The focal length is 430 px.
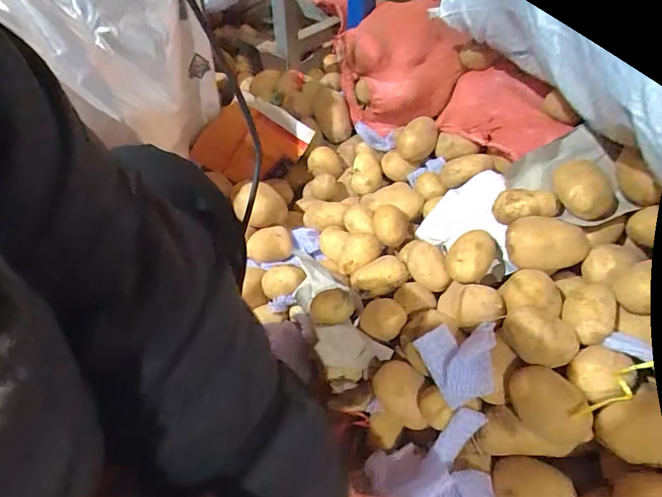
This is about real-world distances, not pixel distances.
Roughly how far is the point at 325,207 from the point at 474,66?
1.449 ft

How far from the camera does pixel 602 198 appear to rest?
57.1 cm

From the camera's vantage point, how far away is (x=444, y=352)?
553mm

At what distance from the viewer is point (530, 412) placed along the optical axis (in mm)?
505

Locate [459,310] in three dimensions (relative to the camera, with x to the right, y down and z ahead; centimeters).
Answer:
(17.5, 8.4, 59.3)

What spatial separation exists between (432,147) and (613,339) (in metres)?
0.470

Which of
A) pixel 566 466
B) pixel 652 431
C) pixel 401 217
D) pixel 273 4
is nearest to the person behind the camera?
pixel 652 431

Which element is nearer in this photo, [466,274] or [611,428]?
[611,428]

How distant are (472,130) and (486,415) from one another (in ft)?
1.656

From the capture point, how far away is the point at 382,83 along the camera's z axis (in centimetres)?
83.7

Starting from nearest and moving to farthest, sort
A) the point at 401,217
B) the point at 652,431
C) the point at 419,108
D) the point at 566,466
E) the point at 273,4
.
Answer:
1. the point at 652,431
2. the point at 566,466
3. the point at 401,217
4. the point at 419,108
5. the point at 273,4

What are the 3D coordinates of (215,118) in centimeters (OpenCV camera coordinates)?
(-23.1, -26.0, 87.1)

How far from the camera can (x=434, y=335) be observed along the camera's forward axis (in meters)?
0.565

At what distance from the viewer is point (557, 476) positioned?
0.516 m

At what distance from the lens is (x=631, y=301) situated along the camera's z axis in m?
0.540

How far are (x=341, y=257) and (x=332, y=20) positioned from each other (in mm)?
782

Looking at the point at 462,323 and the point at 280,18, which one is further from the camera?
the point at 280,18

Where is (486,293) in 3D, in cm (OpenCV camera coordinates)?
(20.2, 5.8, 56.5)

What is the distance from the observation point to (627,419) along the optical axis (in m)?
0.470

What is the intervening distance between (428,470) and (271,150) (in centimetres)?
63.7

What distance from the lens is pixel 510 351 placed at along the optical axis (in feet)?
1.767

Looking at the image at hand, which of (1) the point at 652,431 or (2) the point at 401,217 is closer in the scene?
(1) the point at 652,431

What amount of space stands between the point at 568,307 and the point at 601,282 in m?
0.059
